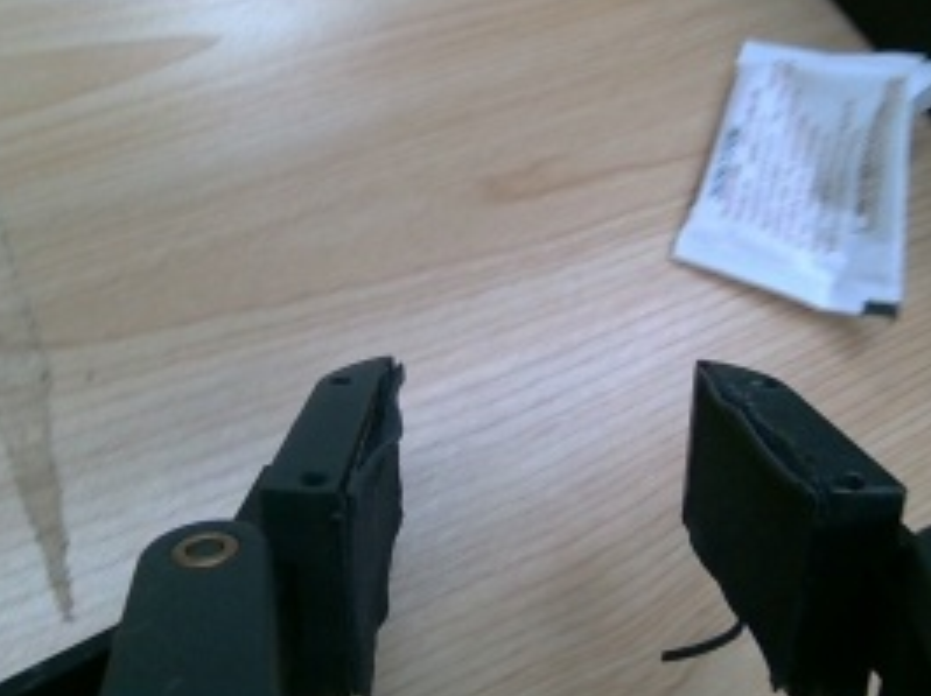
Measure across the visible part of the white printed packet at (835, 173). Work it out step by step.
Real size ≈ 3.9 cm
Opposite edges: (715, 144), (905, 191)
Size in the image = √((905 − 715)² + (191 − 144)²) = 196 px
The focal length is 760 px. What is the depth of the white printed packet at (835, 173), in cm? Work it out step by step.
Distance from the camera = focal length × real size ÷ size in the image = 760 × 3.9 ÷ 196 = 15.1 cm
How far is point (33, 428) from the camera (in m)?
0.116
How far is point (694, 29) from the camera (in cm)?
18.3
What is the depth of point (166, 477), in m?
0.117
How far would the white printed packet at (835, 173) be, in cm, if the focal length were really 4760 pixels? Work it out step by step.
Distance from the camera = focal length × real size ÷ size in the image = 4760 × 3.9 ÷ 196 = 94.7 cm
